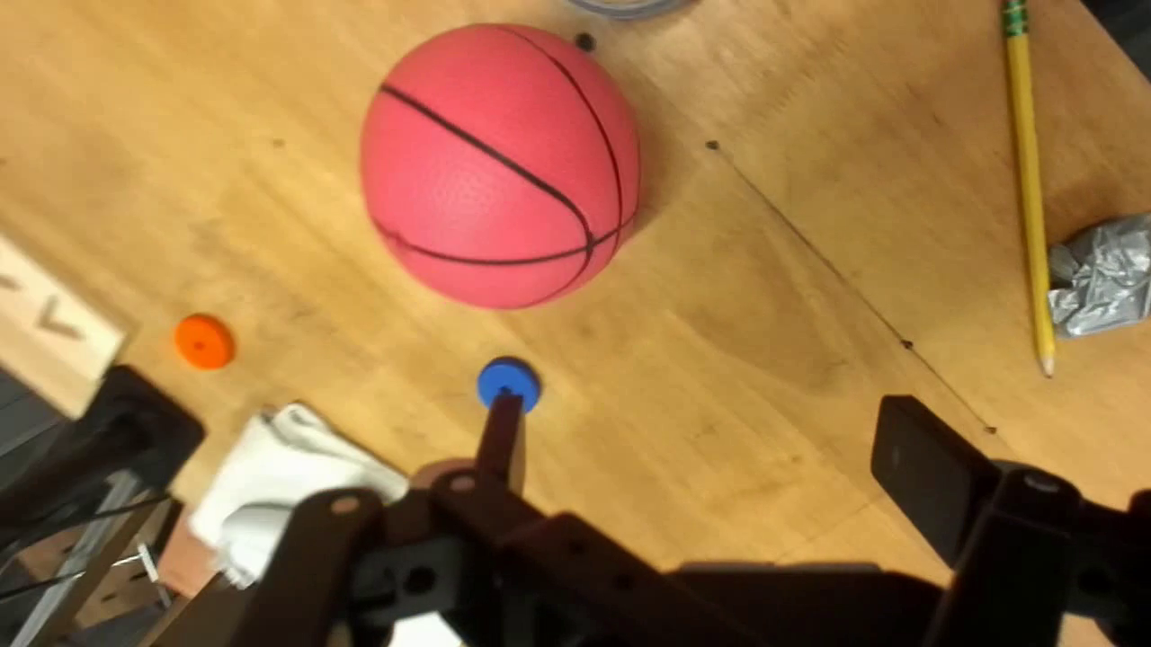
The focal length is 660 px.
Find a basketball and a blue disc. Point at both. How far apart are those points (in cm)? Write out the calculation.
Basketball: pixel (501, 142), depth ≈ 21.6 cm
Blue disc: pixel (505, 376), depth ≈ 39.1 cm
Gap across the image ≈ 9.1 cm
Depth gap = 39.1 - 21.6 = 17.5 cm
Total distance = √(gap across the image² + depth gap²) = √(9.1² + 17.5²) = 19.7 cm
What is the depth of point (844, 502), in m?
0.391
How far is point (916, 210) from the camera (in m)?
0.318
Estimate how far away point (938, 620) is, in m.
0.077
